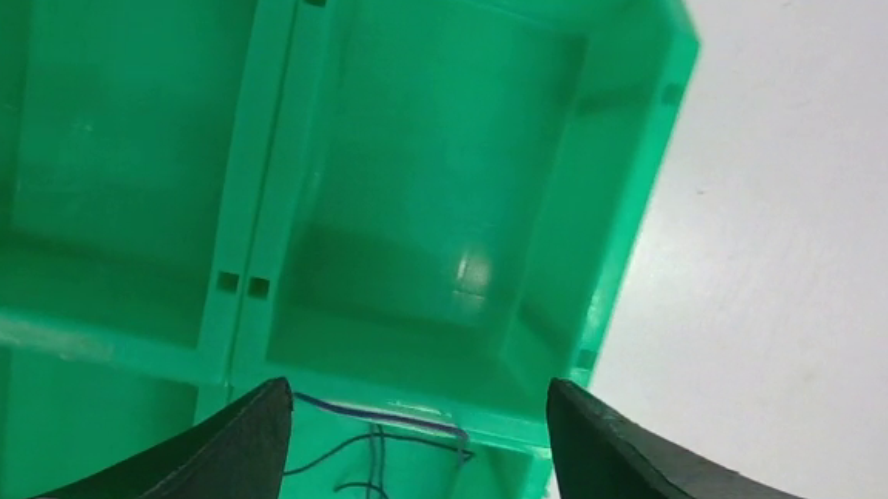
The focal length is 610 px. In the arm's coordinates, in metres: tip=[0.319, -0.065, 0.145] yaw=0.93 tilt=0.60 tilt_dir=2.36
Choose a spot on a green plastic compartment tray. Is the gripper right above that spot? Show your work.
Green plastic compartment tray: pixel (353, 170)
Spot straight below the gripper: (394, 278)
Error right in the image ≈ -0.017 m
Error up in the image ≈ 0.047 m
Image right, in the arm's axes = (cos(yaw), sin(yaw)) = (cos(0.93), sin(0.93)) = (0.598, 0.802)
Image up, in the arm's axes = (-sin(yaw), cos(yaw)) = (-0.802, 0.598)
Move = error right × image right + error up × image up = -0.017 × (0.598, 0.802) + 0.047 × (-0.802, 0.598) = (-0.048, 0.014) m
Target = tip + move = (0.319, -0.065) + (-0.048, 0.014) = (0.271, -0.051) m
Length of the move = √((-0.048)² + 0.014²) = 0.050 m
Lined up (within 0.02 m)? 0.050 ≥ 0.02, so no
